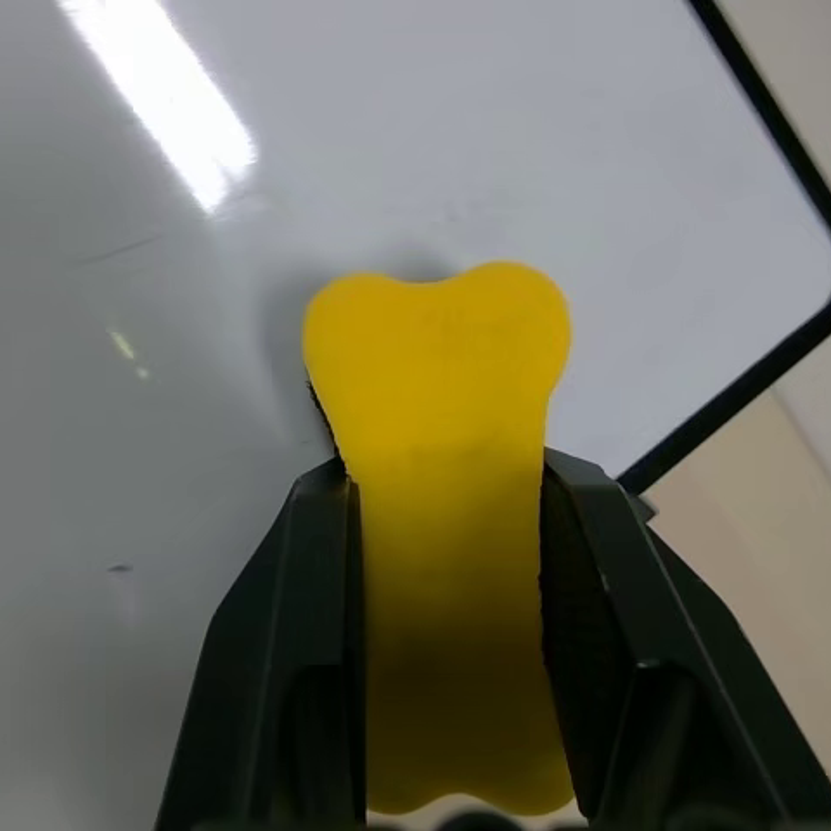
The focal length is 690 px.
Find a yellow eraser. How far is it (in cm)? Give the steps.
Position in the image: (435, 376)
Endpoints: (435, 283), (439, 795)
Apparent size = √((439 − 435)² + (795 − 283)²) = 512 px
True size ≈ 6.3 cm
Distance = focal length × true size / apparent size = 690 × 6.3 / 512 = 8.5 cm
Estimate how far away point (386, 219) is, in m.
0.105
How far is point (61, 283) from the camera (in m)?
0.094
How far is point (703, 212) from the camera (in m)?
0.115
